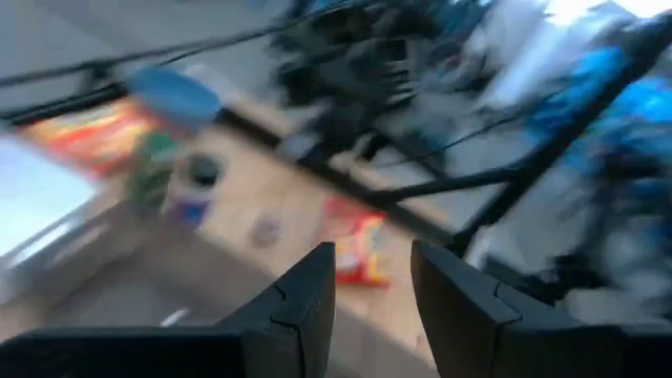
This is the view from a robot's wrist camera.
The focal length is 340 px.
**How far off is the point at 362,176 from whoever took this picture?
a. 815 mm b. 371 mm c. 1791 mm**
a. 815 mm

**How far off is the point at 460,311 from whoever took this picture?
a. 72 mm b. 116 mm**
a. 72 mm

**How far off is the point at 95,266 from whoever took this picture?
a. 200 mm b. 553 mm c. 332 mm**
c. 332 mm

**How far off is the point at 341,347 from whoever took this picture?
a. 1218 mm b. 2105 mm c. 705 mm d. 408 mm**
d. 408 mm

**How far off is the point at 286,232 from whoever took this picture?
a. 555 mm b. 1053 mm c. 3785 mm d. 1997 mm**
a. 555 mm

